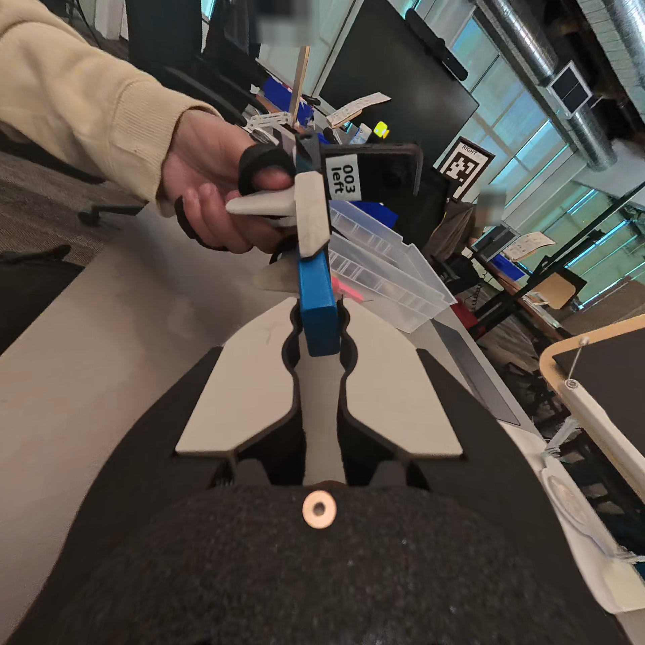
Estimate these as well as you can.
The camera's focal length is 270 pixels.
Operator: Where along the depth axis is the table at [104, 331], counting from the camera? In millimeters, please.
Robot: 208 millimeters
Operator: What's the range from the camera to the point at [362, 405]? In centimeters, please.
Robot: 7.4 centimeters
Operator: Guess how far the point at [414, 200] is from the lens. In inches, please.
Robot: 60.6 inches
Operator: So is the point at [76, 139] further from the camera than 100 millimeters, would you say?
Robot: yes
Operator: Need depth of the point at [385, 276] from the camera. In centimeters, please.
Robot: 40.9 centimeters
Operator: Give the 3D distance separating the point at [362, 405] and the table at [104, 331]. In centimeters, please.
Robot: 22.4 centimeters
